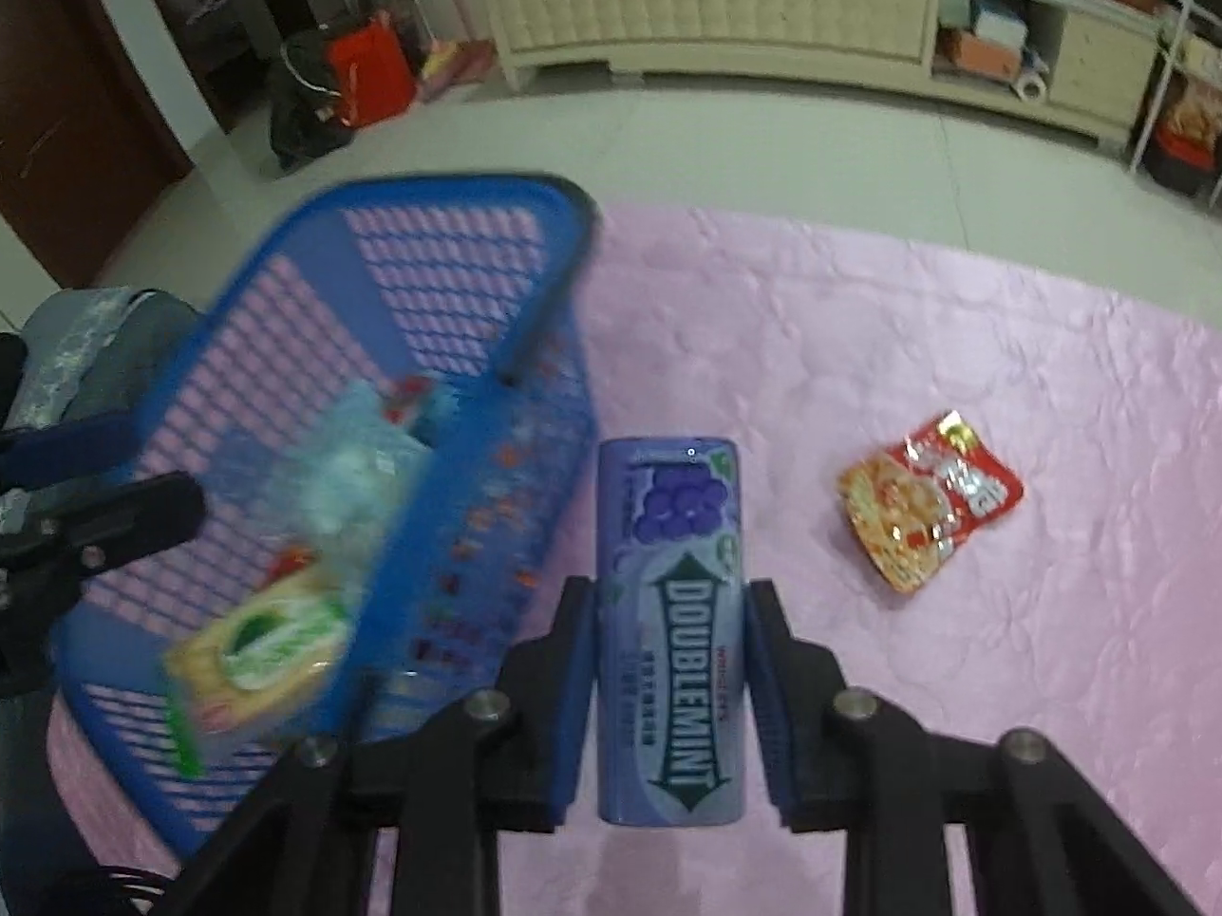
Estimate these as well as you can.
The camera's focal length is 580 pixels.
- To centre the pink cloth at [1094, 656], which direction would be counterproductive to pan, left or right?
- left
- With the camera held level facing south, which way from centre lies the pink cloth at [1094, 656], west or east?
- west
